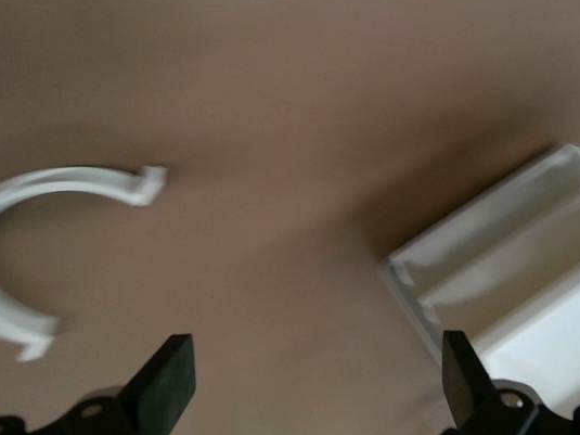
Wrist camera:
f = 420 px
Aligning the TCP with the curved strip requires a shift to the left.
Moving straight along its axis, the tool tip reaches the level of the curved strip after 177 mm.
